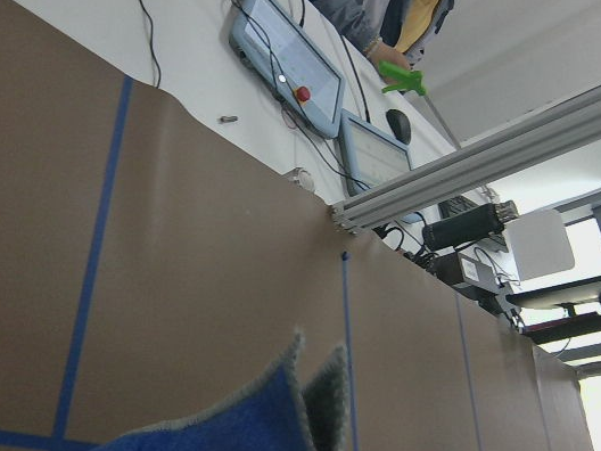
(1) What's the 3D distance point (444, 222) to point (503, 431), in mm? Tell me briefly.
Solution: Roughly 499 mm.
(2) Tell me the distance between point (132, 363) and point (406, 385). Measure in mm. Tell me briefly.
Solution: They're about 503 mm apart.
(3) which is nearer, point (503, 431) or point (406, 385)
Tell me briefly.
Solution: It's point (406, 385).
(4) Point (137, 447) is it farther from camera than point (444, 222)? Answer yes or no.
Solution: No.
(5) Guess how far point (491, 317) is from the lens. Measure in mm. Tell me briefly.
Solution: 1253 mm.
